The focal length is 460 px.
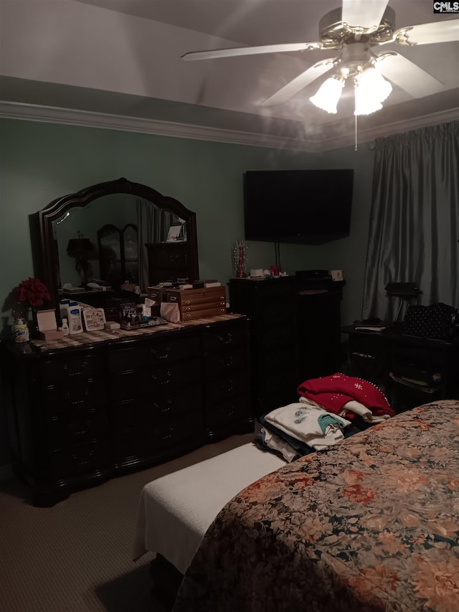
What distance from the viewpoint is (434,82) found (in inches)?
82.0

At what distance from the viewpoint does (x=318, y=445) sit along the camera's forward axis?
206 cm

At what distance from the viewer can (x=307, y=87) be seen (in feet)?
11.3

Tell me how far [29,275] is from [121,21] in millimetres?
1637

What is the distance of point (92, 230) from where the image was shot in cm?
320

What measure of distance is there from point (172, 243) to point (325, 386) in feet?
5.87

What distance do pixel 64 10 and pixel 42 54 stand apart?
261mm

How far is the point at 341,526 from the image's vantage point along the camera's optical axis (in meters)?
1.28

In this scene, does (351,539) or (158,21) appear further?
(158,21)

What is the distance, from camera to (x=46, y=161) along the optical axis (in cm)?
305

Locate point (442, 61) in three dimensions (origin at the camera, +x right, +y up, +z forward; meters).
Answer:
(1.35, 1.55, 2.93)

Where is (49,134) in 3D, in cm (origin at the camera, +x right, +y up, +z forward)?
(-119, 113, 304)

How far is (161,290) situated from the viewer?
349 cm

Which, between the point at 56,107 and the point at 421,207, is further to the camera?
the point at 421,207

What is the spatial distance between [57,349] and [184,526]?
1.39 m

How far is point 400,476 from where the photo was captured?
4.94 feet

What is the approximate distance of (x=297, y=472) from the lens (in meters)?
1.61

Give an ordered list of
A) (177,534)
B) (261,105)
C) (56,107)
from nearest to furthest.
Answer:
(177,534) → (261,105) → (56,107)

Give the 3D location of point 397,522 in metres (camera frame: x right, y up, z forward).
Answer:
(0.47, -0.60, 1.28)

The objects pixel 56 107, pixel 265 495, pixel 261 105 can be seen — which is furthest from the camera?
pixel 56 107

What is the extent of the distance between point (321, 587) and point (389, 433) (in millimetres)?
823

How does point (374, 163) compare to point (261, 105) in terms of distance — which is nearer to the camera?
point (261, 105)

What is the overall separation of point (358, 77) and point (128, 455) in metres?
2.52
